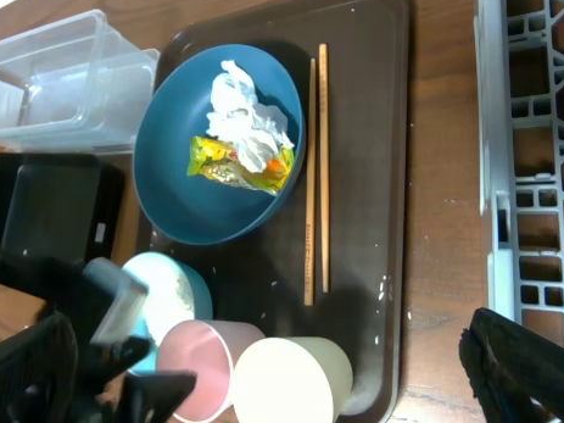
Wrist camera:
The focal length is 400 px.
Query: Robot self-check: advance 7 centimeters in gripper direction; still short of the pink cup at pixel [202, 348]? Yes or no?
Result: yes
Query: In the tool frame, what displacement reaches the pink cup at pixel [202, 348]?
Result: It's 4.9 centimeters left, 16.7 centimeters down and 16.7 centimeters forward.
